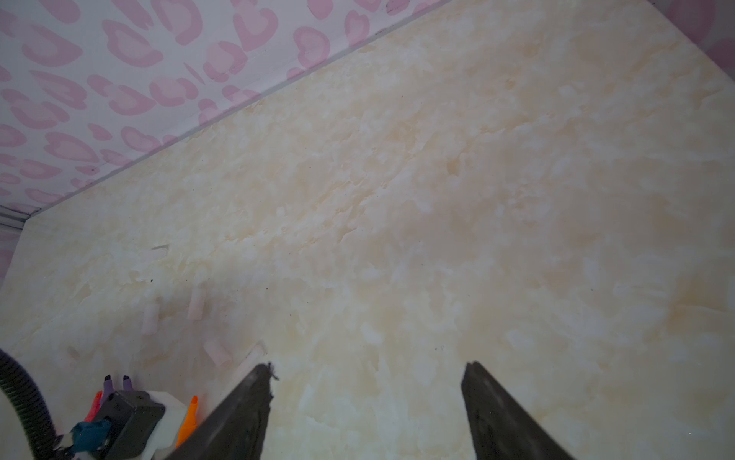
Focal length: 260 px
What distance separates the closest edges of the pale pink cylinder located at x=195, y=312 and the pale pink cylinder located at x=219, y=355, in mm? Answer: 36
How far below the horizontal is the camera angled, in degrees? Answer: 63
